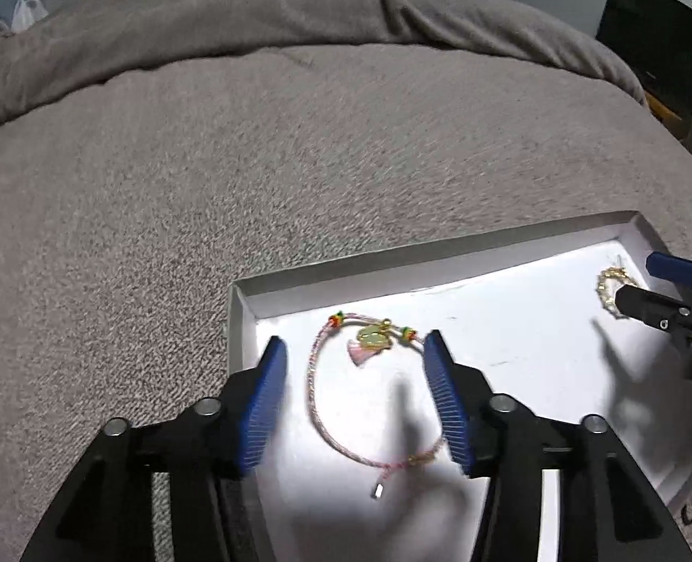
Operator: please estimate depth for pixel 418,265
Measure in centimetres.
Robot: Close to 16.6 centimetres.
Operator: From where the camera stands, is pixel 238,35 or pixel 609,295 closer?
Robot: pixel 609,295
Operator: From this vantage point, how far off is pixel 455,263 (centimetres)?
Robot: Roughly 17.1 centimetres from the viewpoint.
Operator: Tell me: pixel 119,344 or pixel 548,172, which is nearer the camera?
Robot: I'd say pixel 119,344.
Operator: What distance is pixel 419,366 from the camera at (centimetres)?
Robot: About 15.8 centimetres from the camera.
